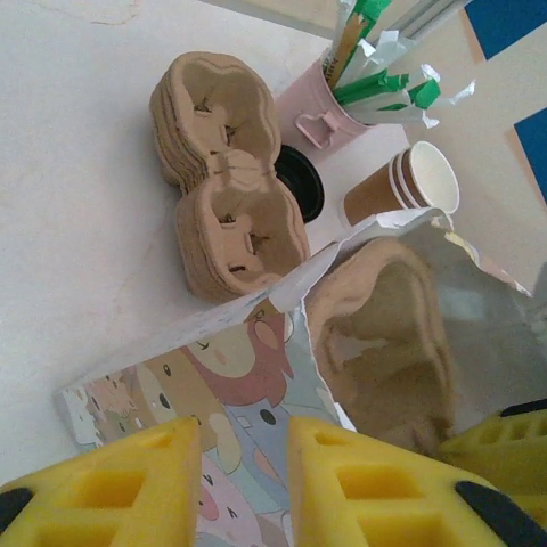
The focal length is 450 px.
1. Give the horizontal offset in the image from the fingertips to the pulp cup carrier located at (383, 331).
(A) 7 cm right (B) 7 cm left
A
2. find the forward offset of the pulp cup carrier located at (383, 331) from the fingertips along the gripper's pointing direction
(A) 6 cm (B) 18 cm (C) 4 cm (D) 11 cm
D
3. How far forward along the gripper's pointing direction does the cartoon-printed paper bag located at (212, 388) sit relative to the gripper's fingertips?
(A) 3 cm (B) 4 cm (C) 6 cm
C
4. Please estimate the fingertips' distance from the black lid located at (301, 182).
(A) 4 cm (B) 9 cm (C) 42 cm (D) 20 cm
C
